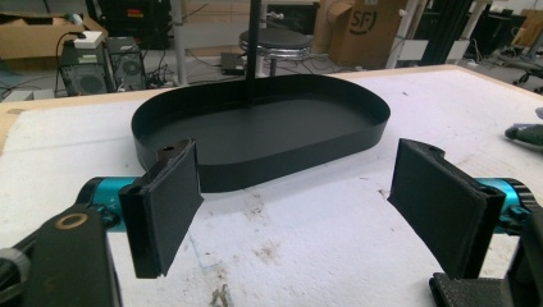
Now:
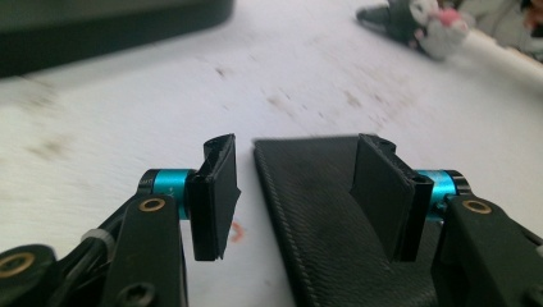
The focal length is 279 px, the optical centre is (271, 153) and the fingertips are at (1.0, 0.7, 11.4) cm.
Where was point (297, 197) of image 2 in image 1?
out of view
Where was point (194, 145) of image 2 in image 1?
[370, 265]
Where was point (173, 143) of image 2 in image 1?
[353, 261]
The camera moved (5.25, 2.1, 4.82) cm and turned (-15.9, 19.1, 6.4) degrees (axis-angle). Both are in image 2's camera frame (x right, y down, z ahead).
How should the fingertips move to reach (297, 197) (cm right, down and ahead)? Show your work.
Same point in image 1: out of view, so can't triangulate
Depth by eye ≈ 15.4 cm
Right of the camera = (x - centre x) * depth / focal length = (297 - 271) * 15.4 / 279 = 1.4 cm
Down from the camera = (y - centre y) * depth / focal length = (197 - 153) * 15.4 / 279 = 2.4 cm
Offset = (right, down, depth) - fingertips = (1.4, 2.4, 15.4) - (1.0, 0.7, 11.4) = (0.4, 1.7, 4.0) cm
Between the fingers? no
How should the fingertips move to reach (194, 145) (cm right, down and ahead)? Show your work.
Same point in image 1: (370, 265)
Lens distortion: small
Without the rotation = (370, 265) rotated by (15.9, -19.1, -6.4) degrees = (276, 173)
Parallax in x = 276 - 194 = 82 px
Pixels from centre = 276 - 271 = 5 px
Depth = (focal length * move right - pixels from centre * move ahead) / parallax = (279 * 5.25 - 5 * 4.82) / 82 = (1464.75 - 24.1) / 82 = 1440.65 / 82 = 17.6 cm
Right of the camera = (x - centre x) * depth / focal length = (194 - 271) * 17.6 / 279 = -4.9 cm
Down from the camera = (y - centre y) * depth / focal length = (145 - 153) * 17.6 / 279 = -0.5 cm
Offset = (right, down, depth) - fingertips = (-4.9, -0.5, 17.6) - (1.0, 0.7, 11.4) = (-5.9, -1.2, 6.2) cm
Between the fingers? no
